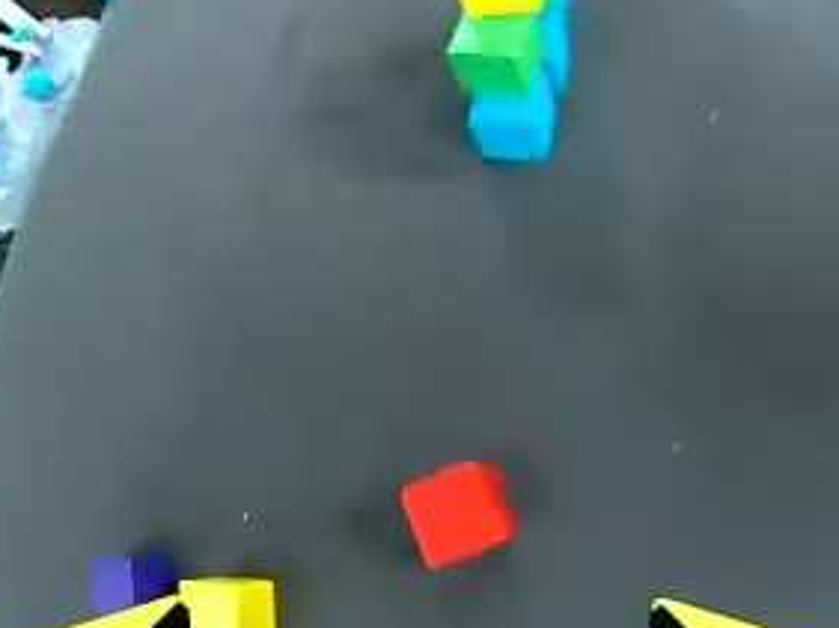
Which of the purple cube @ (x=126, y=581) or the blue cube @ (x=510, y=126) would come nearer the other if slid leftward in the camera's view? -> the blue cube
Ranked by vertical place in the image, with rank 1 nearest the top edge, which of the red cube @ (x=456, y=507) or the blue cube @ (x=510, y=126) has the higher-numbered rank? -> the red cube
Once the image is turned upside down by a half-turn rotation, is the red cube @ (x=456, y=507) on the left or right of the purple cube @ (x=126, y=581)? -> left
